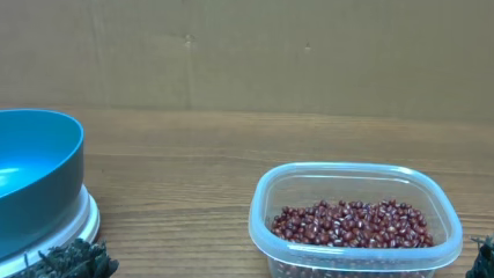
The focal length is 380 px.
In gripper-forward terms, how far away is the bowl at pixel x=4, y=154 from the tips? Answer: 9.7 in.
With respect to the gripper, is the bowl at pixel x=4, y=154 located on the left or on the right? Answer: Left.
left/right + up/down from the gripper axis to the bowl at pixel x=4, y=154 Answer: Left 11.2 in / down 4.2 in.
